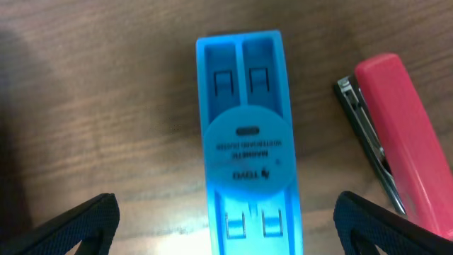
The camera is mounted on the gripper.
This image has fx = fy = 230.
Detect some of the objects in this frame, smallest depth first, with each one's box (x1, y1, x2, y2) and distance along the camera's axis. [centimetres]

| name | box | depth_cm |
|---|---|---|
| red stapler | [335, 54, 453, 240] | 11.4 |
| blue whiteboard eraser | [196, 30, 303, 255] | 12.5 |

